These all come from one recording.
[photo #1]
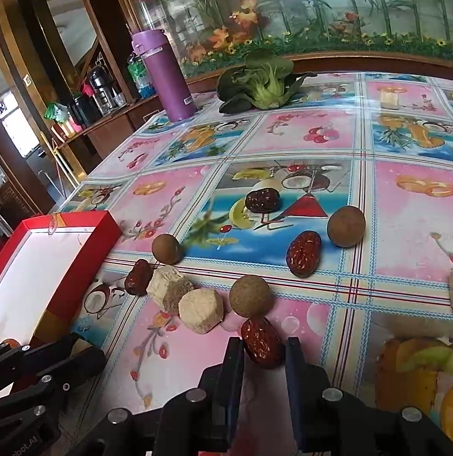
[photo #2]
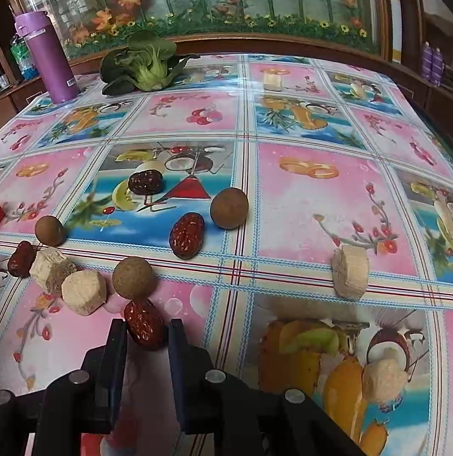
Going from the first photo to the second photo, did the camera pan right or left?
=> Right
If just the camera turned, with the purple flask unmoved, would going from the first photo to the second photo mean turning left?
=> No
